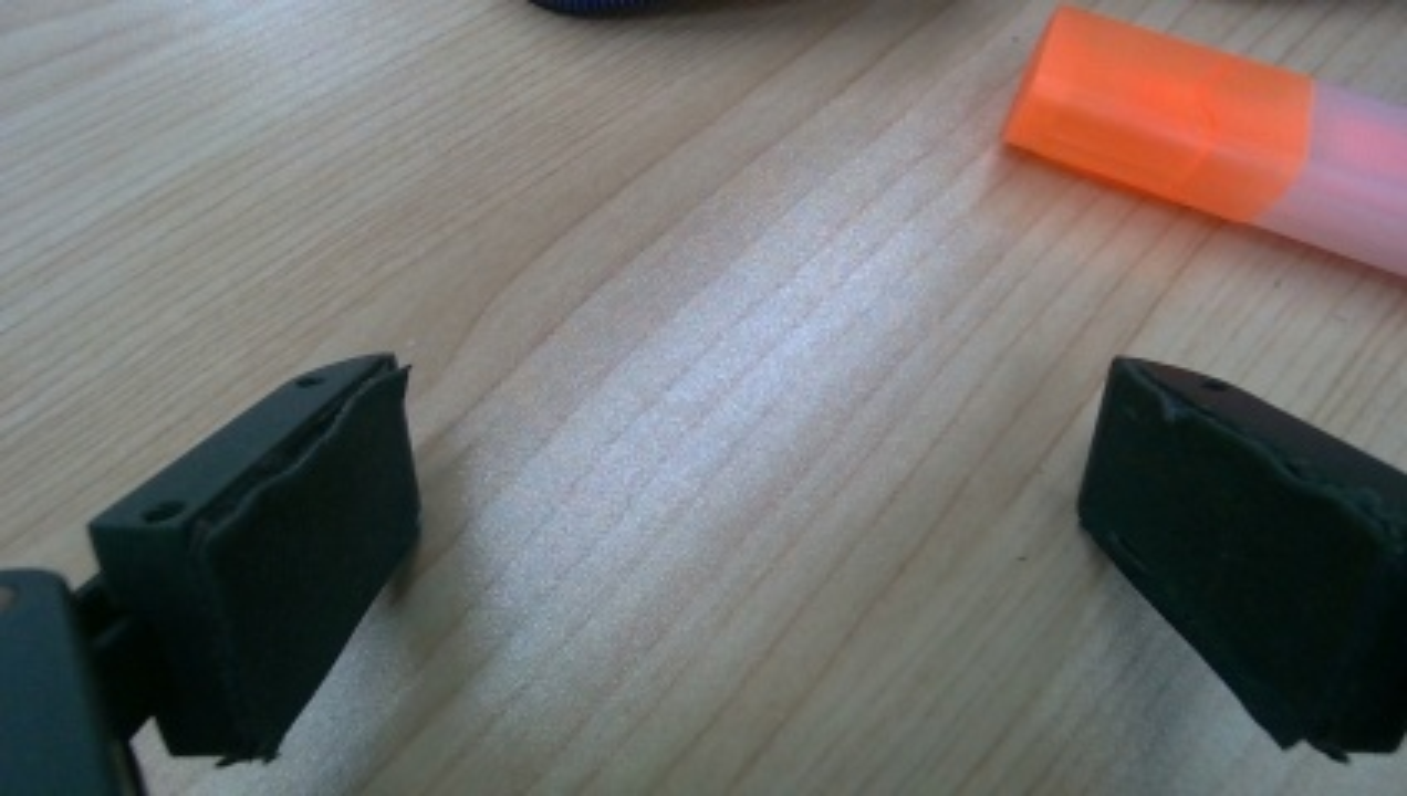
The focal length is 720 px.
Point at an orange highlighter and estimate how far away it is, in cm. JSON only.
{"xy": [1196, 124], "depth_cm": 10.7}
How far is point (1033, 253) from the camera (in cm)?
11.5
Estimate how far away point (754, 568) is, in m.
0.095
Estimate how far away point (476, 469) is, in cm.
10.0
